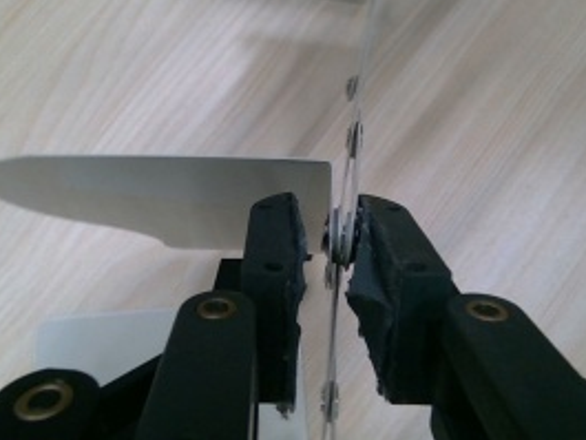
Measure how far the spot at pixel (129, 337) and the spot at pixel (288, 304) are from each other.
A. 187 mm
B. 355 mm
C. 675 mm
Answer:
A. 187 mm
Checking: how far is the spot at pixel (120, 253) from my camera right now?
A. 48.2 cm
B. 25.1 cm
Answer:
B. 25.1 cm
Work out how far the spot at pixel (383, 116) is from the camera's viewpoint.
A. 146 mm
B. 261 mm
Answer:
B. 261 mm
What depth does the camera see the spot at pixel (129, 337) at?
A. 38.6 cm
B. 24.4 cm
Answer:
B. 24.4 cm
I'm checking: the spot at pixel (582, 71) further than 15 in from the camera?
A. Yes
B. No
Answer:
B. No
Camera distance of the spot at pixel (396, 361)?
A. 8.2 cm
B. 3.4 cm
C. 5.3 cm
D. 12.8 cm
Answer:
A. 8.2 cm
